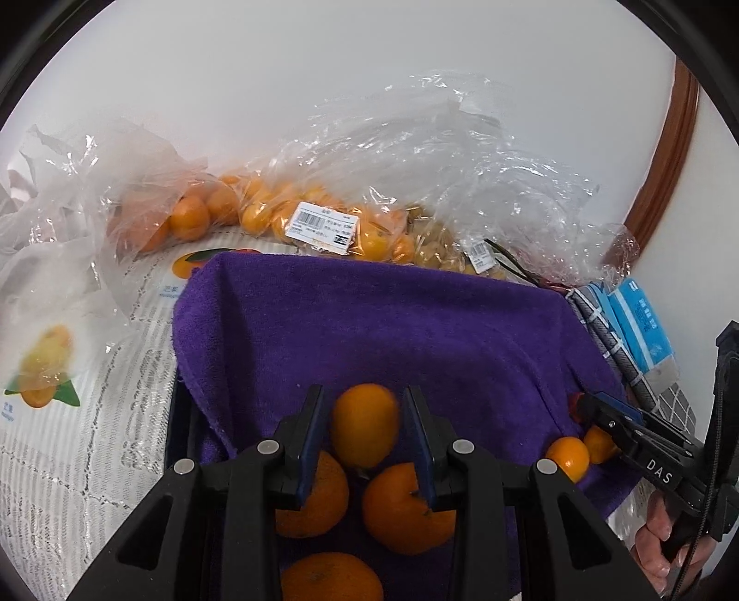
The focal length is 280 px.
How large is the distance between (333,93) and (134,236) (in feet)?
0.79

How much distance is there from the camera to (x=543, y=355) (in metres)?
0.21

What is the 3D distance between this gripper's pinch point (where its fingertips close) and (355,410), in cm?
1.7

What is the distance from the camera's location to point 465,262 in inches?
10.02

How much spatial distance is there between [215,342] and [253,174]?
20.4cm

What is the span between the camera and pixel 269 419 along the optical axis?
0.13 metres

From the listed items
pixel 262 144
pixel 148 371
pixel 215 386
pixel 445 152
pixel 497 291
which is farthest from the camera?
pixel 445 152

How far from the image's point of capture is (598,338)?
8.81 inches

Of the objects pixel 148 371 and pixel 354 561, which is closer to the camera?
pixel 354 561

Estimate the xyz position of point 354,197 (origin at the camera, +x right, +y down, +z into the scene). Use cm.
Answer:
(-0.9, -11.7, 25.2)

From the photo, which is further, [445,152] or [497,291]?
[445,152]

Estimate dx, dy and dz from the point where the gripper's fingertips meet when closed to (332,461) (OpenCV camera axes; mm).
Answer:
(-13, 24, -22)

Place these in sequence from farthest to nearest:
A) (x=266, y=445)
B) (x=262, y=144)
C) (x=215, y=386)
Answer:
(x=262, y=144) → (x=215, y=386) → (x=266, y=445)

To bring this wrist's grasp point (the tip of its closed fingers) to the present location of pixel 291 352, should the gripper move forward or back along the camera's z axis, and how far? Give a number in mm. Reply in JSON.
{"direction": "forward", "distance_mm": 33}

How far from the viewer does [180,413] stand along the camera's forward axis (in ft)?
0.31

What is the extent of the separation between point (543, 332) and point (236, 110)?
0.39 metres

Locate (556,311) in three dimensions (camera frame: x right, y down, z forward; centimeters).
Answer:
(19.3, -1.0, 23.9)

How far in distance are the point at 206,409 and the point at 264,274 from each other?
9.3 cm

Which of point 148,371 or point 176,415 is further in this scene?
point 148,371

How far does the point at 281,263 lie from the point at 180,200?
0.14 meters

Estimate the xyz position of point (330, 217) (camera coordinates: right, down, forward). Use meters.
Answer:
(-0.030, -0.090, 0.237)

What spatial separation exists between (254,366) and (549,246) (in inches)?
15.57

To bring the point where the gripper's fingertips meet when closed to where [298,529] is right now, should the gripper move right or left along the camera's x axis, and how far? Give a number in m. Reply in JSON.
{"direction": "left", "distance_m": 0.024}

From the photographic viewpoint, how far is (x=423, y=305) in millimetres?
213

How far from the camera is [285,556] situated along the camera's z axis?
87 mm

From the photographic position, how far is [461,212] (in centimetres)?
28.3

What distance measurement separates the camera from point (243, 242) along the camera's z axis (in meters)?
0.23
